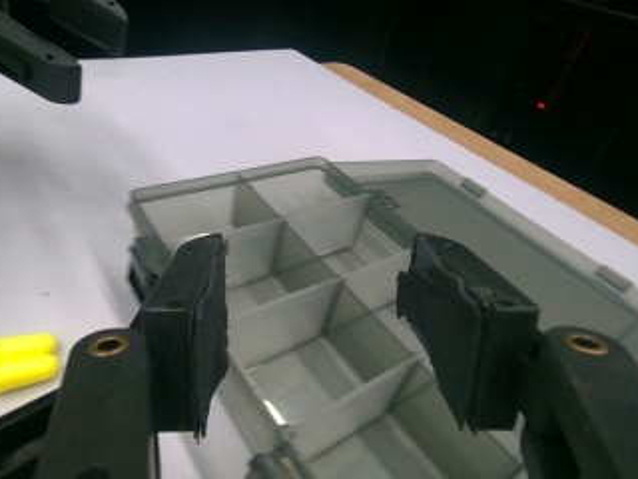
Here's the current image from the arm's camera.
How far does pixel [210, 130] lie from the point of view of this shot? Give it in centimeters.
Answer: 37.9cm
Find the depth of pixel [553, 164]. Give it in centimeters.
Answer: 190.0cm
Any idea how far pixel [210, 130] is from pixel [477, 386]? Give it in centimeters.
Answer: 35.4cm
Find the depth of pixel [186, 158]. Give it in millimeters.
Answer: 335mm
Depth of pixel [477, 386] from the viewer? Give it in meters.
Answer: 0.067m
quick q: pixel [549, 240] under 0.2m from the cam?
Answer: nope
